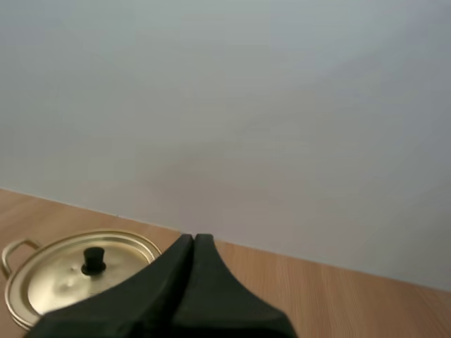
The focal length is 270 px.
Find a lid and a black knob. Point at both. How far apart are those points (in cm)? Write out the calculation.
Lid: pixel (79, 265), depth ≈ 33.0 cm
Black knob: pixel (94, 265), depth ≈ 32.1 cm
Difference in the image plane ≈ 2.4 cm
Depth difference = 33.0 − 32.1 = 0.9 cm
Distance = √(difference in the image plane² + depth difference²) = √(2.4² + 0.9²) = 2.6 cm
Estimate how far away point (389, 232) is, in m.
0.480
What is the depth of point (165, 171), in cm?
52.8
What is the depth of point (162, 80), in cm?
46.9
